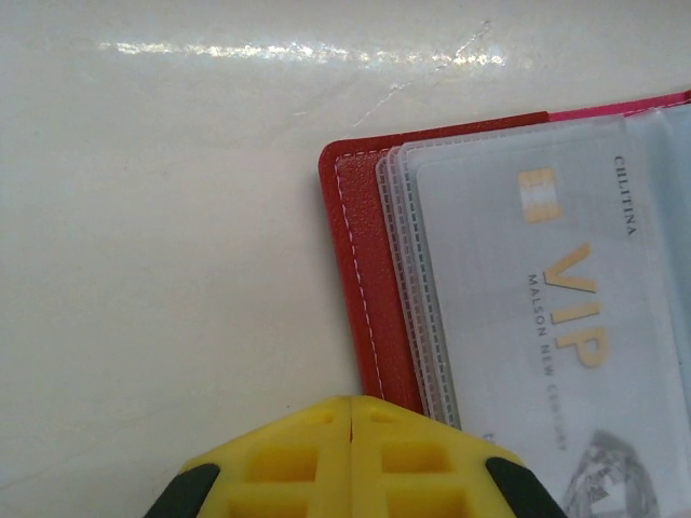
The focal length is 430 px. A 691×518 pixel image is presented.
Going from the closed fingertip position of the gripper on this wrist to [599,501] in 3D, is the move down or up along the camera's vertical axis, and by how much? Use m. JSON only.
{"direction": "down", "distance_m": 0.018}

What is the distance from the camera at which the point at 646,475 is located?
9.5 cm

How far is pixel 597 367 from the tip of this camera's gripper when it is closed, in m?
0.056

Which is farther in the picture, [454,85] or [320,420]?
[454,85]

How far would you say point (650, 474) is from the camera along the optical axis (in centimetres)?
9.6

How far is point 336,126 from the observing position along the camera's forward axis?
0.098 metres

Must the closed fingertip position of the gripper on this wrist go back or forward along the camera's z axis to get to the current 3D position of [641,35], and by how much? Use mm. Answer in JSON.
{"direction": "forward", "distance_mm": 20}

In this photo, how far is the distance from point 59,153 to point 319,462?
0.080 metres

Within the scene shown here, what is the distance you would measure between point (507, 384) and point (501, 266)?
0.025 metres

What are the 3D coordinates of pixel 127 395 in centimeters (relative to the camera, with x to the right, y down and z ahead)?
(-4.5, 2.8, 8.7)

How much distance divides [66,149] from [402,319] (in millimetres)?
79

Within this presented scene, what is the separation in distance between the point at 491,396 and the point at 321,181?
5.9 centimetres

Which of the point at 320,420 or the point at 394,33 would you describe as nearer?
the point at 320,420

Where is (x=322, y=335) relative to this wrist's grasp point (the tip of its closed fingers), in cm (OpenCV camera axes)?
(-0.7, -1.8, 0.0)

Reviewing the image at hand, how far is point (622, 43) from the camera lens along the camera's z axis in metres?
0.113

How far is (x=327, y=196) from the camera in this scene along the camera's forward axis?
9.1 cm

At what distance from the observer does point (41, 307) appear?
0.279ft

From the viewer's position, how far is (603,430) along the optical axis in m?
0.094

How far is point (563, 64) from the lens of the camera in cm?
10.9

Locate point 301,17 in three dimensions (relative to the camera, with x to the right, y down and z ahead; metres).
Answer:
(-0.010, -0.056, 0.098)

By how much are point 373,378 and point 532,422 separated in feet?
0.117

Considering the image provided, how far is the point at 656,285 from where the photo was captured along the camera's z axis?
0.323 ft

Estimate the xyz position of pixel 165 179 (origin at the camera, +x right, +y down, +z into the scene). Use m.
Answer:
(-0.039, -0.017, 0.091)

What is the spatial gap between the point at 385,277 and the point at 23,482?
8.3 centimetres
